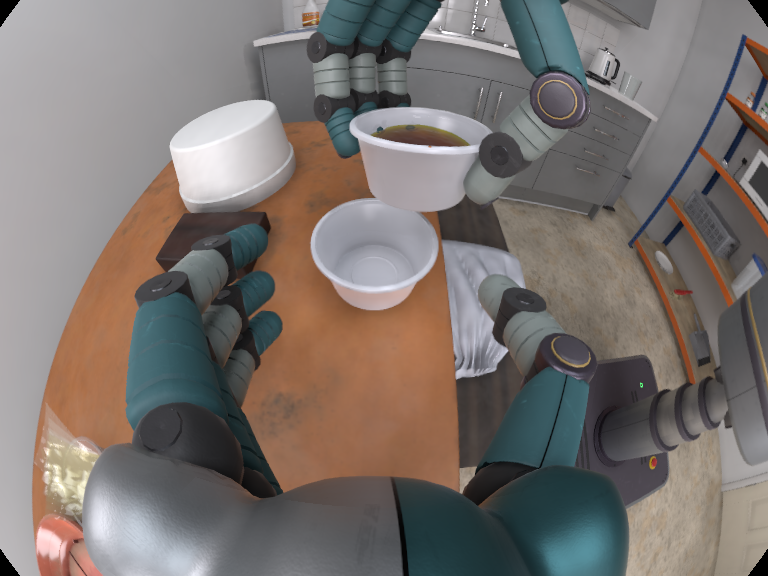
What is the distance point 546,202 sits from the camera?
1.59 metres

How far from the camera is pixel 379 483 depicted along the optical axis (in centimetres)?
4.3

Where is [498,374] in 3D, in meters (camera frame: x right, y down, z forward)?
(0.245, 0.185, 0.545)

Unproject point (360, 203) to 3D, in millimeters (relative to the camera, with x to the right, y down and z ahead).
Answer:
(-25, -89, 284)

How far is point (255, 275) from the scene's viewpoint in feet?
0.61

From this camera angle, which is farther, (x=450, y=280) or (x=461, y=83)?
(x=461, y=83)

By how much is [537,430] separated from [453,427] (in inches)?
6.01

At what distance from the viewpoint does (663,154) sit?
1268 millimetres

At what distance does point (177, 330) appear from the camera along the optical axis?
7.3cm

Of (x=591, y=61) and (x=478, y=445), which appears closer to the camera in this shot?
(x=478, y=445)

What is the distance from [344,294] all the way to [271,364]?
9.7cm

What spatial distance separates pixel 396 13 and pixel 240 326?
0.861 feet

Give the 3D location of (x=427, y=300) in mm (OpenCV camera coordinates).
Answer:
(45, 13, 288)

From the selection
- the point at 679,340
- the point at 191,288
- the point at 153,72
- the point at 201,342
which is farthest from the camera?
the point at 679,340

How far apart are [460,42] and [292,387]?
1.29 m

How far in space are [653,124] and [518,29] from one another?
276.2 centimetres

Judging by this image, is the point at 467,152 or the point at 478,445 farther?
the point at 478,445

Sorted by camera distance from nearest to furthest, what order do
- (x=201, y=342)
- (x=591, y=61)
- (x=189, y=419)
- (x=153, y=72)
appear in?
(x=189, y=419)
(x=201, y=342)
(x=153, y=72)
(x=591, y=61)

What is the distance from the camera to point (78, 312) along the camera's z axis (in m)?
0.24

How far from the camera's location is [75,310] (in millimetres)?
246

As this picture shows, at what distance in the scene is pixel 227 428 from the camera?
57 mm

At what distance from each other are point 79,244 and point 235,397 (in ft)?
2.06

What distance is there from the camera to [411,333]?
0.875 feet
